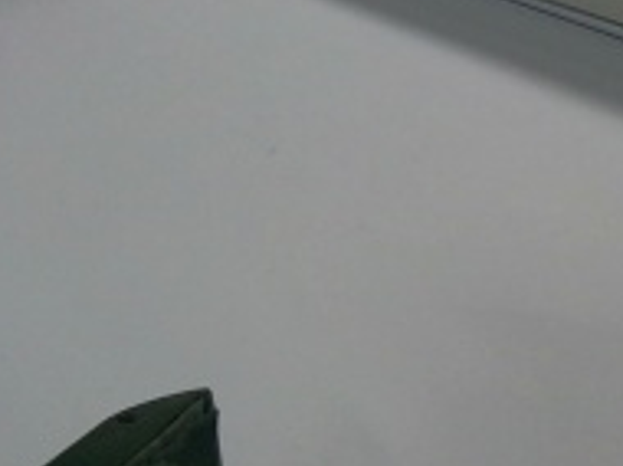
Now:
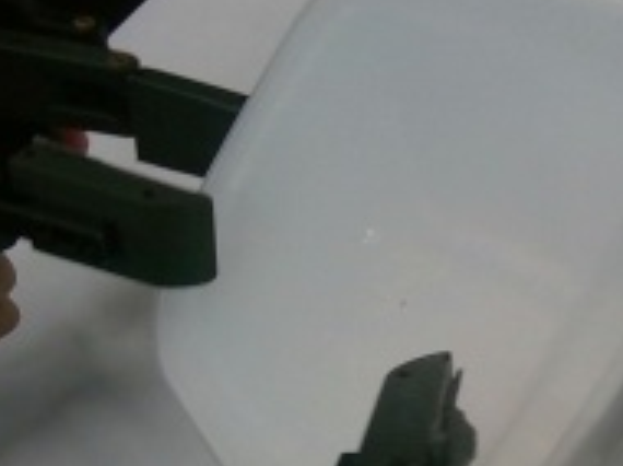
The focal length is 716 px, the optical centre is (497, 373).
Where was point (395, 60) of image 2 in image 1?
out of view
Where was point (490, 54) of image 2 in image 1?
out of view
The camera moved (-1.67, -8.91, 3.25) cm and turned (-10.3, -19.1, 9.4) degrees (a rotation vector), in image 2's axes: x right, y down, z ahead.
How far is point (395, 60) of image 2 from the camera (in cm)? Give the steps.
Match in image 1: out of view, so can't triangulate
Depth by eye ~ 14.7 cm
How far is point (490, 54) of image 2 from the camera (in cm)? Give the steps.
Match in image 1: out of view, so can't triangulate
Depth by eye ~ 12.8 cm
